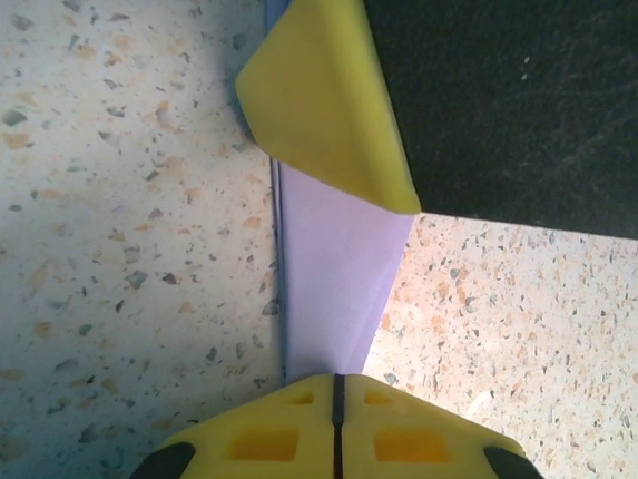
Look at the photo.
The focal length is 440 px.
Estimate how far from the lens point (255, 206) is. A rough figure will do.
3 inches
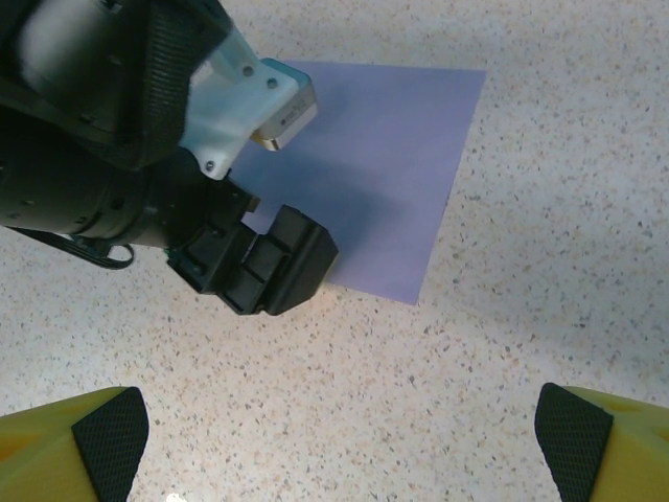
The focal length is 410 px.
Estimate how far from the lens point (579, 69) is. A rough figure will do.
12 inches
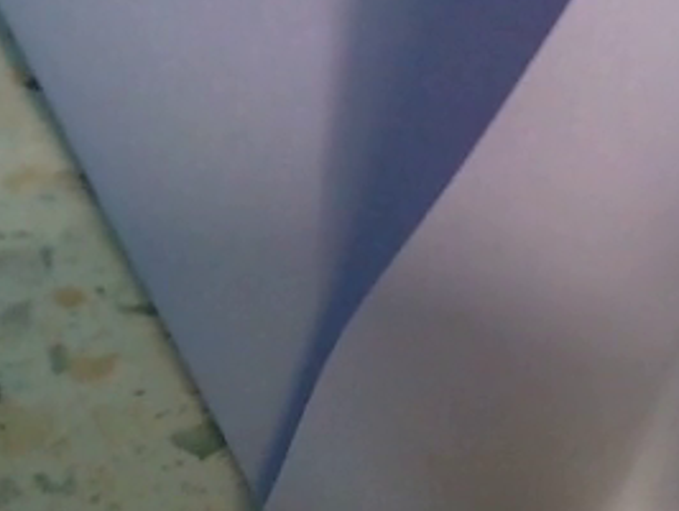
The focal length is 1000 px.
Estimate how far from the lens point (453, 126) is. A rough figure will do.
3 inches
